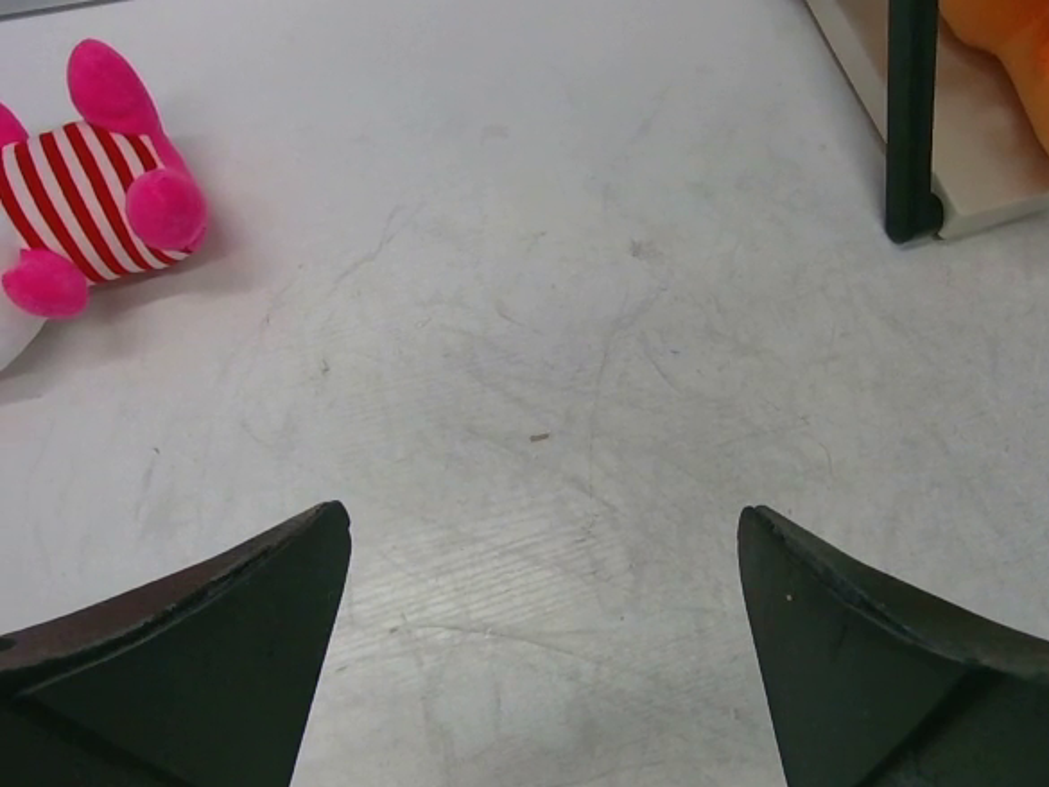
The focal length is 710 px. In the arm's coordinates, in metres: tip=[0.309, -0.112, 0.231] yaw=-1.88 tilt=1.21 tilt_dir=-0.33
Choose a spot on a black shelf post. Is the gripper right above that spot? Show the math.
Black shelf post: at (915, 210)
Where the gripper would land: (539, 609)
Offset right in the image ≈ 0.212 m
Offset up in the image ≈ 0.225 m
Image right, in the arm's axes = (cos(yaw), sin(yaw)) = (cos(-1.88), sin(-1.88)) = (-0.304, -0.953)
Image up, in the arm's axes = (-sin(yaw), cos(yaw)) = (0.953, -0.304)
Move = offset right * image right + offset up * image up = 0.212 * (-0.304, -0.953) + 0.225 * (0.953, -0.304) = (0.150, -0.270) m
New position = tip + move = (0.309, -0.112) + (0.150, -0.270) = (0.459, -0.382) m
Length of the move = sqrt(0.150^2 + (-0.270)^2) = 0.309 m
Lined up (within 0.02 m)? 0.309 >= 0.02, so no
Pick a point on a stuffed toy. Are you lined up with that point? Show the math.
Stuffed toy: at (101, 201)
Where the gripper would land: (539, 609)
Offset right in the image ≈ -0.217 m
Offset up in the image ≈ 0.183 m
Image right, in the arm's axes = (cos(yaw), sin(yaw)) = (cos(-1.88), sin(-1.88)) = (-0.304, -0.953)
Image up, in the arm's axes = (-sin(yaw), cos(yaw)) = (0.953, -0.304)
Move = offset right * image right + offset up * image up = -0.217 * (-0.304, -0.953) + 0.183 * (0.953, -0.304) = (0.240, 0.151) m
New position = tip + move = (0.309, -0.112) + (0.240, 0.151) = (0.549, 0.039) m
Length of the move = sqrt(0.240^2 + 0.151^2) = 0.284 m
Lined up (within 0.02 m)? 0.284 >= 0.02, so no
